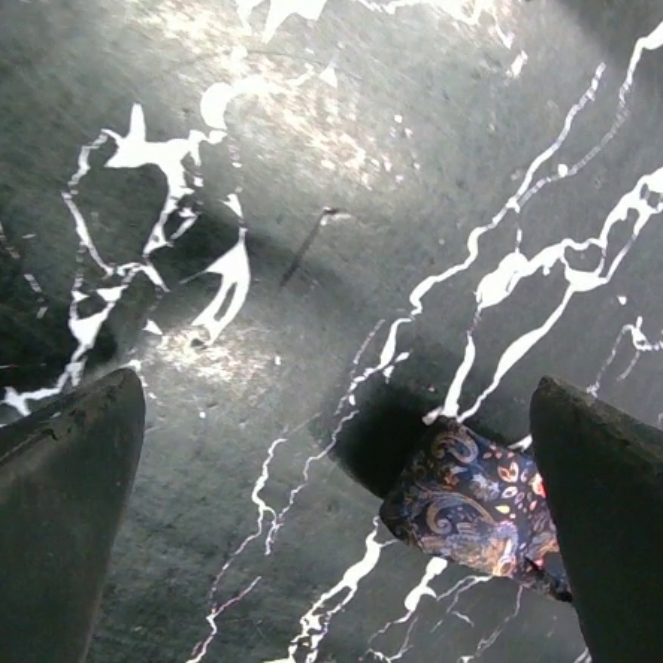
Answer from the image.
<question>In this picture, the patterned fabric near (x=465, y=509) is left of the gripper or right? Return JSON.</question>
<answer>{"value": "right"}</answer>
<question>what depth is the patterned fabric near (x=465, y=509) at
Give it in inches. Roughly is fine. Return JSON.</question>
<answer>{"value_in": 7}</answer>
